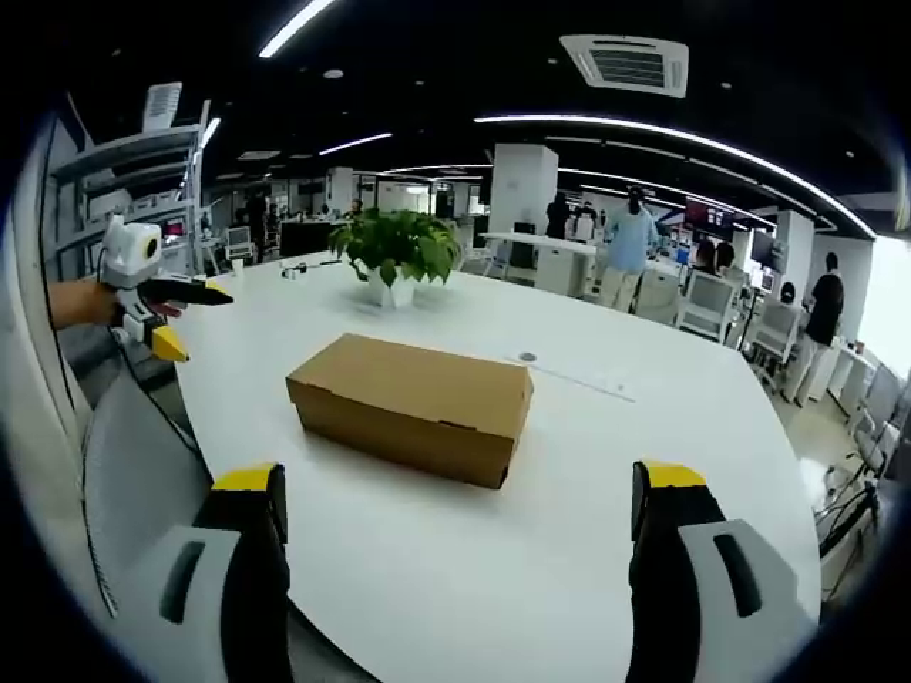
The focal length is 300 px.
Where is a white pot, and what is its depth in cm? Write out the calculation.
Position in the image: (400, 295)
Edges: (369, 287), (413, 287)
Size in pixels = 413 − 369 = 44 px
True size ≈ 13.3 cm
Depth = focal length × true size ÷ size in pixels = 300 × 13.3 ÷ 44 = 90.7 cm
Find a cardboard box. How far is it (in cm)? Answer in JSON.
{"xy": [432, 411], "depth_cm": 31.5}
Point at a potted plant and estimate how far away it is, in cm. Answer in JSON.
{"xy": [400, 248], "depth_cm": 77.0}
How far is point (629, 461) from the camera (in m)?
0.354
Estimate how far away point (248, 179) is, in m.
4.692
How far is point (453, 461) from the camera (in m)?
0.320
